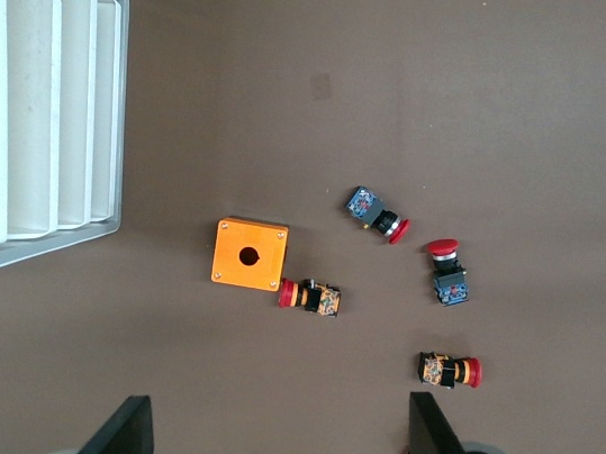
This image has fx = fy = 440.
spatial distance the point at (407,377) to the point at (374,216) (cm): 23
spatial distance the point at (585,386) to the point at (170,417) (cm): 57
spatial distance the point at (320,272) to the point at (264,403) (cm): 20
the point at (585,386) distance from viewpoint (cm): 57
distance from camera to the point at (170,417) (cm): 59
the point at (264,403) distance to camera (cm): 58
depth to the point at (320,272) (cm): 56
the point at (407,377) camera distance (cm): 58
